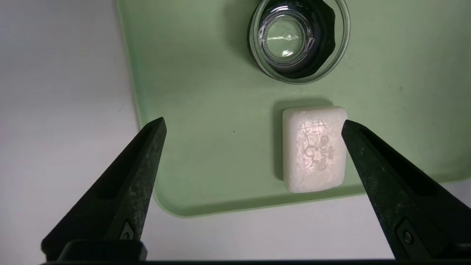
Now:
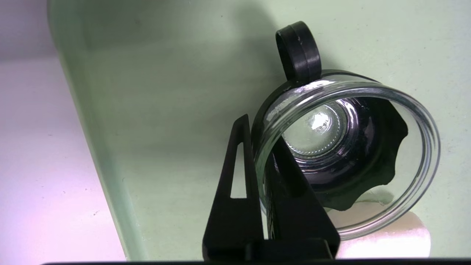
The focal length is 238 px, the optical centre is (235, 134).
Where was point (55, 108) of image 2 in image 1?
[98, 26]
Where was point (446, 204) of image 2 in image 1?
[359, 106]
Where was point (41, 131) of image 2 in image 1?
[85, 44]
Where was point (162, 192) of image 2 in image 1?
[169, 93]
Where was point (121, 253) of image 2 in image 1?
hidden
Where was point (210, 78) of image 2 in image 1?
[205, 9]
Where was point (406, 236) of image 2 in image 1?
[330, 113]
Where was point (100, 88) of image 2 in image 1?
[131, 13]
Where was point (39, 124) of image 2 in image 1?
[85, 38]
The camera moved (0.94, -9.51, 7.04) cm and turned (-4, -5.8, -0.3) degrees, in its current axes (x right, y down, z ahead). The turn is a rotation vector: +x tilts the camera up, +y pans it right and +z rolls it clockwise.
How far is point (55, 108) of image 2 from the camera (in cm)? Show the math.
Match in image 1: (98, 26)
Lens distortion: small
With the camera's turn undone = (98, 26) rotated by (4, 5.8, 0.3) degrees = (125, 11)
Disparity in y = 11 - 108 = -97 px
Pixels from centre = 11 - 134 = -123 px
Depth = (focal length * move down - pixels from centre * move ahead) / disparity = (238 * (-9.51) - (-123) * 7.04) / (-97) = (-2263.38 - (-865.92)) / (-97) = -1397.46 / (-97) = 14.4 cm
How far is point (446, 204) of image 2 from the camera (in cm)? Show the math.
Match in image 1: (359, 106)
Lens distortion: small
With the camera's turn undone = (359, 106) rotated by (4, 5.8, 0.3) degrees = (393, 87)
Disparity in y = 87 - 204 = -117 px
Pixels from centre = 87 - 134 = -47 px
Depth = (focal length * move down - pixels from centre * move ahead) / disparity = (238 * (-9.51) - (-47) * 7.04) / (-117) = (-2263.38 - (-330.88)) / (-117) = -1932.5 / (-117) = 16.5 cm
